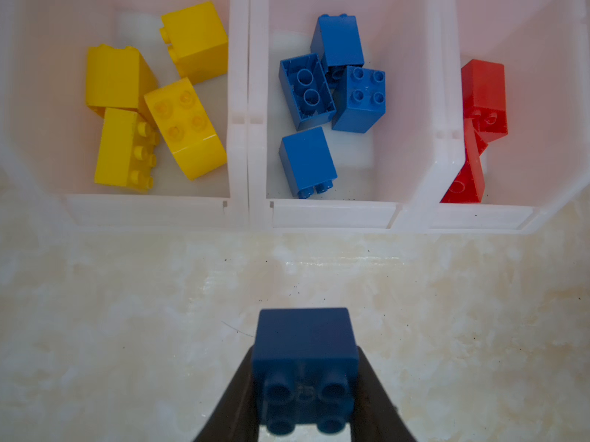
**Question:** If you stretched a string from the yellow square lego at (177, 109) straight to the yellow square brick at (130, 140), how long would it be?
Options: 8.0cm | 3.7cm | 5.4cm
**Answer:** 3.7cm

**Question:** Give me the width of the yellow square lego at (177, 109), please.
**Answer:** 3.0cm

